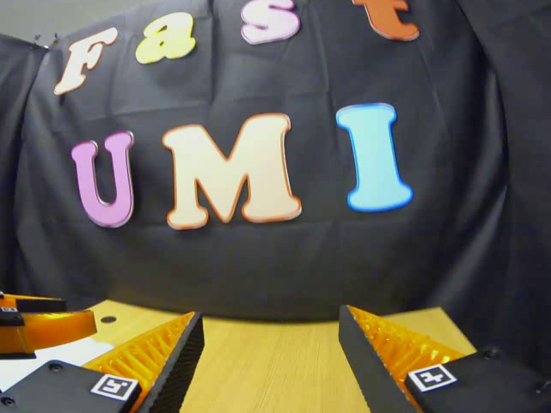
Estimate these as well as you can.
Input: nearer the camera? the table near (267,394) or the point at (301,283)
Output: Between the point at (301,283) and the table near (267,394), the nearer to the camera turns out to be the table near (267,394).
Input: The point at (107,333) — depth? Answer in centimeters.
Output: The camera is separated from the point at (107,333) by 61.5 cm.
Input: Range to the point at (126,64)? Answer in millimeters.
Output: Along the camera's viewing axis, the point at (126,64) is 717 mm out.
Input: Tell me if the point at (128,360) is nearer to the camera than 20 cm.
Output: yes
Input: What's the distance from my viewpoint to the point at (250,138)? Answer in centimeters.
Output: In this image, the depth of the point at (250,138) is roughly 68.9 cm.
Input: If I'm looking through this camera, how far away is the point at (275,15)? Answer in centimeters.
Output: The z-distance from the camera to the point at (275,15) is 66.6 cm.
